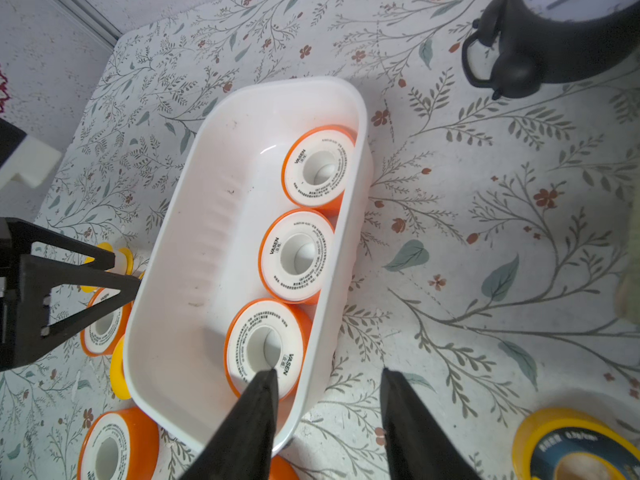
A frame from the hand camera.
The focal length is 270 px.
Is the alarm clock beyond where the jaws end up after a 30 cm advance along their pointing direction? Write 1 for yes and 0 for no. Answer: 0
Figure out whether the yellow spool at x=567, y=445 lies left or right of the hand. Answer: Right.
Which way and how far, horizontally and vertically, to line the fingers up with the alarm clock, in cm? Answer: Right: 15.2 cm, up: 11.5 cm.
does the white storage box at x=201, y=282 fall within 10 cm of gripper tips
Write 1 for yes and 0 for no. Answer: 0
How much does the wrist need to advance for the fingertips to be even with the yellow spool at x=567, y=445, in cm? Answer: 1.3 cm.
